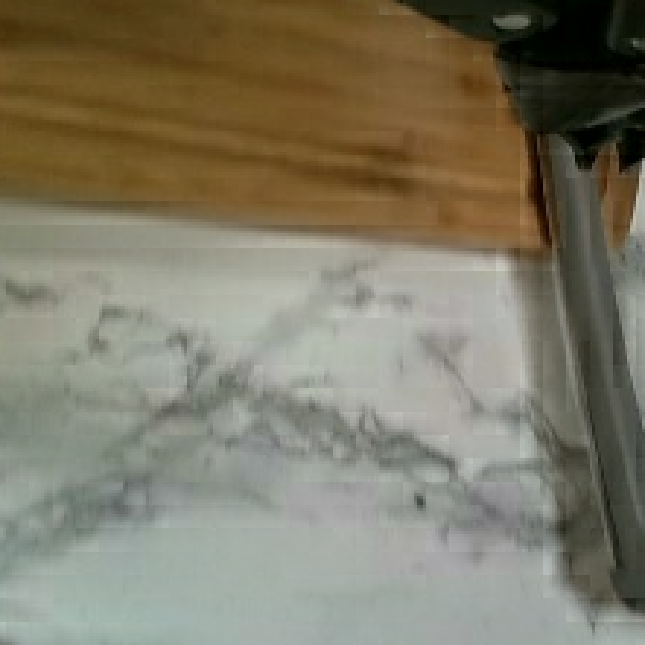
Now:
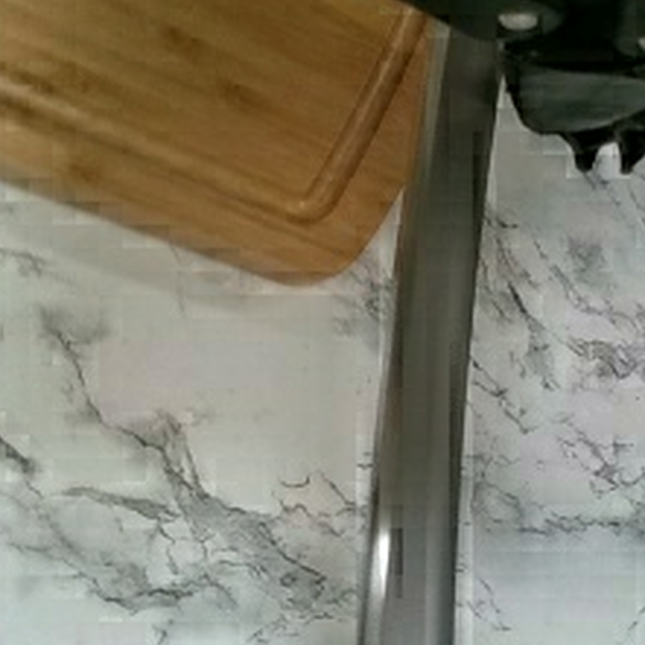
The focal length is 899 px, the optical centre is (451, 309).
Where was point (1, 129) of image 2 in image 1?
[380, 201]
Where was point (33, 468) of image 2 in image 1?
[454, 463]
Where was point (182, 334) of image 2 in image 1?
[513, 324]
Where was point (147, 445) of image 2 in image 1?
[519, 418]
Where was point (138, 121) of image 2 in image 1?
[463, 160]
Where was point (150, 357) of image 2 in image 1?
[499, 350]
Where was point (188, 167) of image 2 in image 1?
[504, 188]
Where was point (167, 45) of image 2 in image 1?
[463, 88]
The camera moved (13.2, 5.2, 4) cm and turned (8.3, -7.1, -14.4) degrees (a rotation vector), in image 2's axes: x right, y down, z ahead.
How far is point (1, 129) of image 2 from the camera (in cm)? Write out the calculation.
Match in image 1: (380, 201)
Lens distortion: small
Corrected for the turn = (380, 201) rotated by (-8.3, 7.1, 14.4) degrees = (503, 330)
Parallax in x = 503 - 1 = 502 px
Pixels from centre = 503 - 451 = 52 px
Depth = (focal length * move right - pixels from centre * move ahead) / parallax = (899 * 13.2 - 52 * 4) / 502 = (11866.8 - 208) / 502 = 11658.8 / 502 = 23.2 cm
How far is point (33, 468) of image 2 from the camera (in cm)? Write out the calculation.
Match in image 1: (454, 463)
Lens distortion: small
Corrected for the turn = (454, 463) rotated by (-8.3, 7.1, 14.4) degrees = (510, 611)
Parallax in x = 510 - 33 = 477 px
Pixels from centre = 510 - 451 = 59 px
Depth = (focal length * move right - pixels from centre * move ahead) / parallax = (899 * 13.2 - 59 * 4) / 477 = (11866.8 - 236) / 477 = 11630.8 / 477 = 24.4 cm
